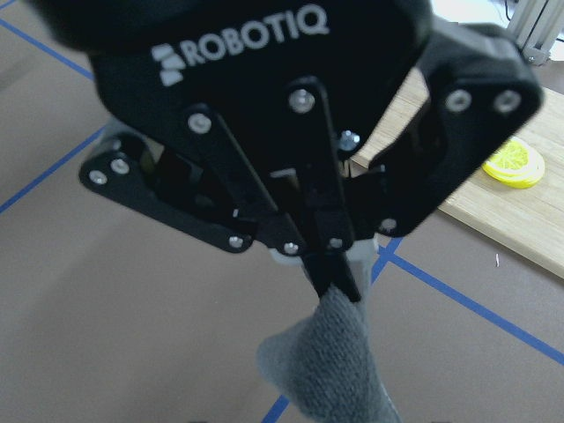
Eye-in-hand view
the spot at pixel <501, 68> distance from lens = 10 cm.
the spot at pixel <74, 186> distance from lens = 50 cm.
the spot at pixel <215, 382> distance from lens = 37 cm.
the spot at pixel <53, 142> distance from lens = 54 cm.
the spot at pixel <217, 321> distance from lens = 40 cm.
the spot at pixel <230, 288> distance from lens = 41 cm.
